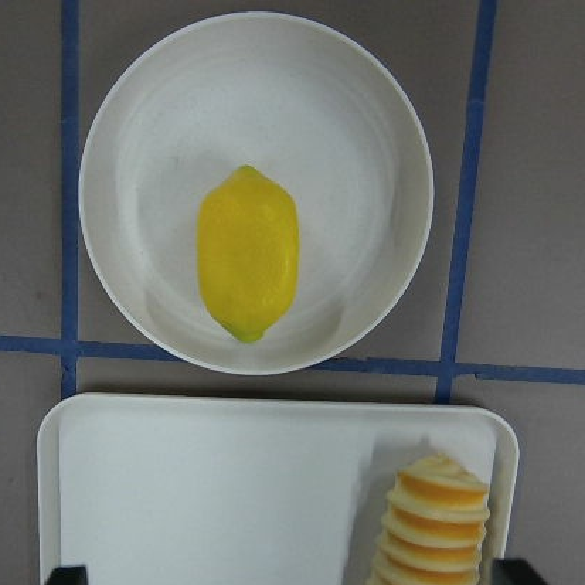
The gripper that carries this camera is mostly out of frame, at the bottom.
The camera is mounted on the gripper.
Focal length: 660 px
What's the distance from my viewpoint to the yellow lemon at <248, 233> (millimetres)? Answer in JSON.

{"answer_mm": 334}

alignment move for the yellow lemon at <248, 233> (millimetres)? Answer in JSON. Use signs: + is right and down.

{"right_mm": -6, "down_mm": -92}

